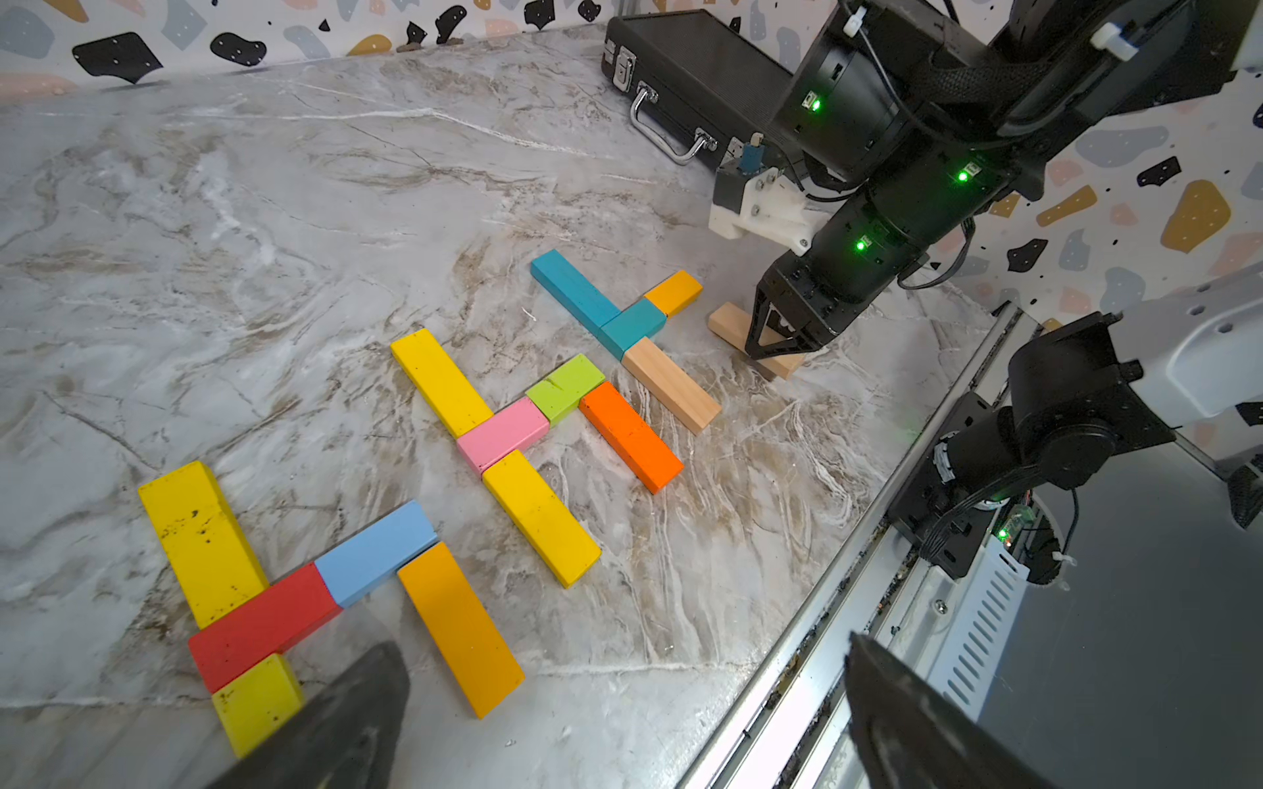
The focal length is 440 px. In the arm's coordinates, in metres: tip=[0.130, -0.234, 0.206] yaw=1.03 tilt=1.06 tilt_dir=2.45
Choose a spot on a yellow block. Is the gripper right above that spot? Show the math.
Yellow block: pixel (484, 667)
Going straight down, the gripper lands at: (538, 695)
Gap right in the picture ≈ -0.032 m
Gap up in the picture ≈ 0.012 m
Picture right, in the arm's axes = (cos(yaw), sin(yaw)) = (cos(1.03), sin(1.03)) = (0.515, 0.857)
Picture up, in the arm's axes = (-sin(yaw), cos(yaw)) = (-0.857, 0.515)
Move = gap right × picture right + gap up × picture up = -0.032 × (0.515, 0.857) + 0.012 × (-0.857, 0.515) = (-0.027, -0.021) m
Goal = tip + move = (0.130, -0.234) + (-0.027, -0.021) = (0.103, -0.255) m
Length of the move = √((-0.027)² + (-0.021)²) = 0.034 m
Lined up (within 0.02 m)? 0.034 ≥ 0.02, so no
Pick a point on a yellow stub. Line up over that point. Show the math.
Yellow stub: pixel (449, 392)
Going straight down, the gripper lands at: (538, 695)
Gap right in the picture ≈ -0.083 m
Gap up in the picture ≈ 0.173 m
Picture right, in the arm's axes = (cos(yaw), sin(yaw)) = (cos(1.03), sin(1.03)) = (0.515, 0.857)
Picture up, in the arm's axes = (-sin(yaw), cos(yaw)) = (-0.857, 0.515)
Move = gap right × picture right + gap up × picture up = -0.083 × (0.515, 0.857) + 0.173 × (-0.857, 0.515) = (-0.191, 0.018) m
Goal = tip + move = (0.130, -0.234) + (-0.191, 0.018) = (-0.061, -0.216) m
Length of the move = √((-0.191)² + 0.018²) = 0.192 m
Lined up already (within 0.02 m)? 0.192 ≥ 0.02, so no
